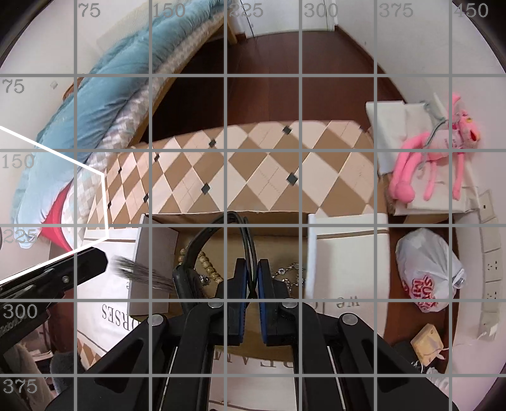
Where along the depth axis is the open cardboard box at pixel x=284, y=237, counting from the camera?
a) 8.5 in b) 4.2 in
a
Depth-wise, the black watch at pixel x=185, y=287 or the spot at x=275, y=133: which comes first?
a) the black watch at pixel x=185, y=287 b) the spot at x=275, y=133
a
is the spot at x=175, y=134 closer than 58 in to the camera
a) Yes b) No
a
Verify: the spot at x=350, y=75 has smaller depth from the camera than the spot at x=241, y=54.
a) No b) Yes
b
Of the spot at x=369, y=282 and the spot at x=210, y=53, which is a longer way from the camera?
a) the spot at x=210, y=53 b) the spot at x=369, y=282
a
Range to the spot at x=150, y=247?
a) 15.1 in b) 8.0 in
b
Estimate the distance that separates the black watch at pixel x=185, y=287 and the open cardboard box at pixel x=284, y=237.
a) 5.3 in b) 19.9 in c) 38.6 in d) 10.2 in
a
